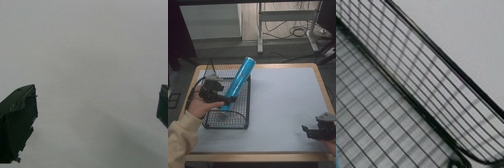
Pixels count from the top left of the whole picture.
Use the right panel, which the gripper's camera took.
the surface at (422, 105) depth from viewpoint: 287 mm
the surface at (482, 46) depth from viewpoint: 327 mm
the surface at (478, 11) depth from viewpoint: 343 mm
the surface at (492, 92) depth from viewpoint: 310 mm
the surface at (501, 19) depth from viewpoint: 345 mm
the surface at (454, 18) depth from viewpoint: 334 mm
